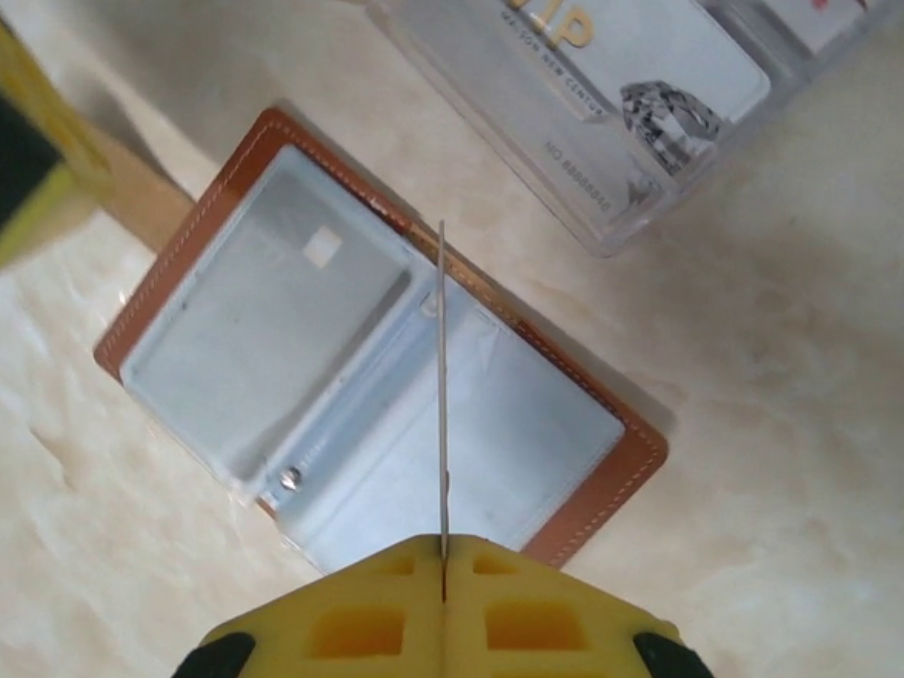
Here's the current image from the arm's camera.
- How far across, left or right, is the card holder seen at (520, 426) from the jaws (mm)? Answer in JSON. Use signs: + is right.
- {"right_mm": 22}
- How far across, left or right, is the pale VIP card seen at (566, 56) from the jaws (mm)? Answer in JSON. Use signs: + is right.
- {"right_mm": 31}
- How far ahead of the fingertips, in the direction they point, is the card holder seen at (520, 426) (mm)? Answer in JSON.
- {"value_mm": 76}
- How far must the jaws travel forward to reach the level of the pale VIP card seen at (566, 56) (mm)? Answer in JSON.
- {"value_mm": 97}
